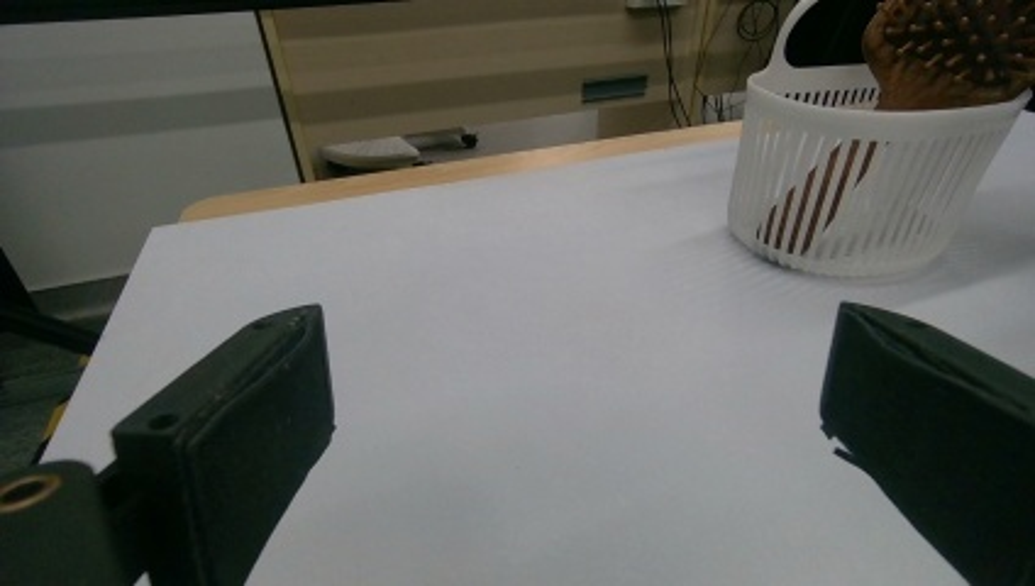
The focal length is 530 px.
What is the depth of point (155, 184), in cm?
122.0
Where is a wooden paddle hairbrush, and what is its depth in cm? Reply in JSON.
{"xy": [945, 47], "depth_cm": 26.4}
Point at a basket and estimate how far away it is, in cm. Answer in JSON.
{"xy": [858, 177], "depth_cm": 26.2}
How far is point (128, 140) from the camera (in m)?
1.16
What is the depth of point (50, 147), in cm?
112.0
